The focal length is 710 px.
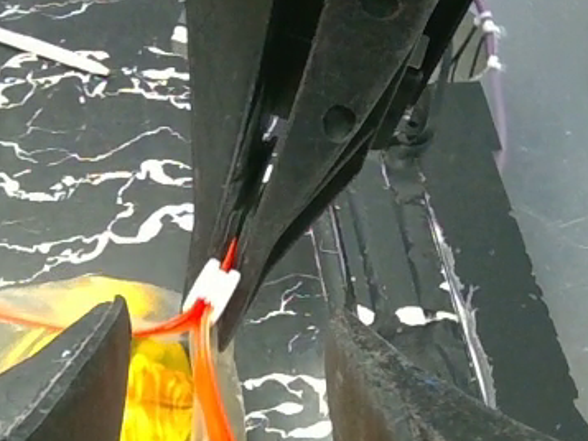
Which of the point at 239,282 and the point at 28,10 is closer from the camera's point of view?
the point at 239,282

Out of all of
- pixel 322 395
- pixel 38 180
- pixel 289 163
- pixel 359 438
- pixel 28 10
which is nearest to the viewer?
pixel 359 438

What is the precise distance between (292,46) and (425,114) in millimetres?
343

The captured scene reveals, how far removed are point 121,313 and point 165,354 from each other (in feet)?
0.178

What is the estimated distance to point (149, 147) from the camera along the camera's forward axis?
1.641 feet

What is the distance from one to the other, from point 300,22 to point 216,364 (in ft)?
0.299

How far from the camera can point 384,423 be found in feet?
0.300

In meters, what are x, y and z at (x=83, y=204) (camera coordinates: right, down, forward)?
(-0.143, -0.011, 0.473)

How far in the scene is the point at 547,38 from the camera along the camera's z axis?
22.61 inches

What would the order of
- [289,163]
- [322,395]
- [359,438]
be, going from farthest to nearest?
[322,395] > [289,163] > [359,438]

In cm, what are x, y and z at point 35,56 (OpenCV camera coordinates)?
(-20.0, -12.6, 53.7)

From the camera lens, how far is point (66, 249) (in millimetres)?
455

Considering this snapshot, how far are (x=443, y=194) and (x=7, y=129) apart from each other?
312 millimetres

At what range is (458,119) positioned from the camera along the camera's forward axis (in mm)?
527

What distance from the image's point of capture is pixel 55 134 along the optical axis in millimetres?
501

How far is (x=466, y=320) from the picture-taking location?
0.449 meters

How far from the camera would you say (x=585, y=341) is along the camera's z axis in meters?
0.446

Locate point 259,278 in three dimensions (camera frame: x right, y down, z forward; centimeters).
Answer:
(-1.0, 1.6, 19.3)

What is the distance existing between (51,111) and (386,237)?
0.843 feet

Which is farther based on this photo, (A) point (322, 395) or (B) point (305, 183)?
(A) point (322, 395)

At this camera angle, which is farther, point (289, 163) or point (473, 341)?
point (473, 341)

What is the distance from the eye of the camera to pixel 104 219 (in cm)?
46.8

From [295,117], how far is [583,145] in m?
0.409
